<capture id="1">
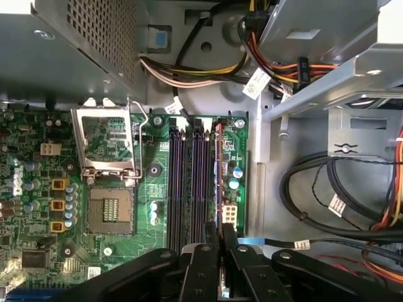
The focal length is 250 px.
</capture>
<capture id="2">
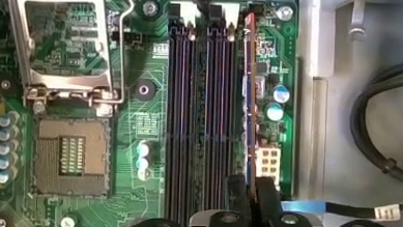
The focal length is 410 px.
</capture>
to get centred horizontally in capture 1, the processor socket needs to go right.
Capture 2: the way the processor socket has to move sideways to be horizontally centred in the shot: right.
